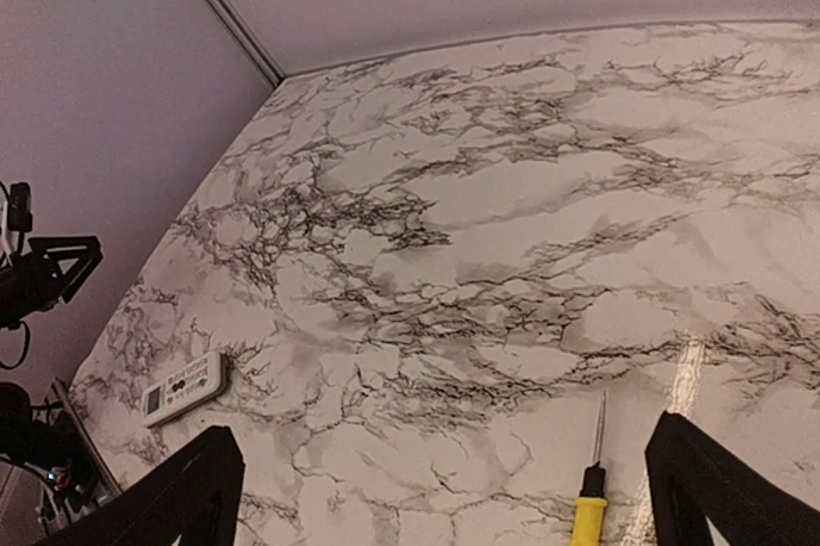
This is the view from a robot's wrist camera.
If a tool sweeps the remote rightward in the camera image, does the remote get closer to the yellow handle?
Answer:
Yes.
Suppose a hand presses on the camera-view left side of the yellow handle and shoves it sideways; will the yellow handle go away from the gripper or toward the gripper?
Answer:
Away from the gripper.
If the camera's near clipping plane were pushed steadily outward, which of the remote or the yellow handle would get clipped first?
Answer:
The yellow handle.
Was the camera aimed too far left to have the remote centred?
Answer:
No.
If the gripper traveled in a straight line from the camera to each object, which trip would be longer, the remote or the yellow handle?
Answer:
The remote.
